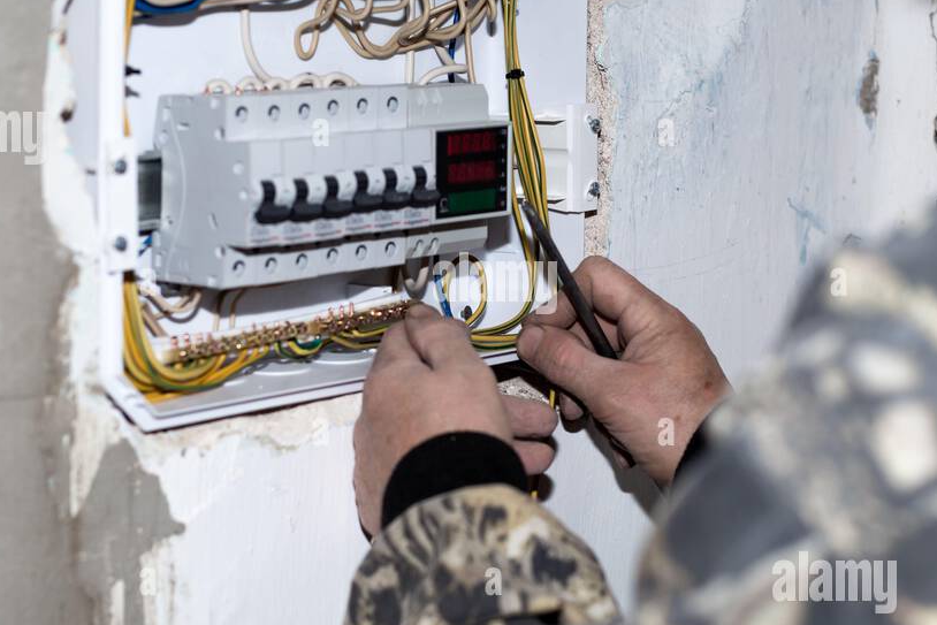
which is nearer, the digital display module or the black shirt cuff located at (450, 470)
the black shirt cuff
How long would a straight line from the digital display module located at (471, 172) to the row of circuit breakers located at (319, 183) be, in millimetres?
115 mm
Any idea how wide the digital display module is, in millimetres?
41 mm
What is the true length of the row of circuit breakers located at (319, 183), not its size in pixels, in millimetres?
189 mm
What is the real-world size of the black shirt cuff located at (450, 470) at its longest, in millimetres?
64 mm
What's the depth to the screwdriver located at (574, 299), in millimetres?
1296 mm
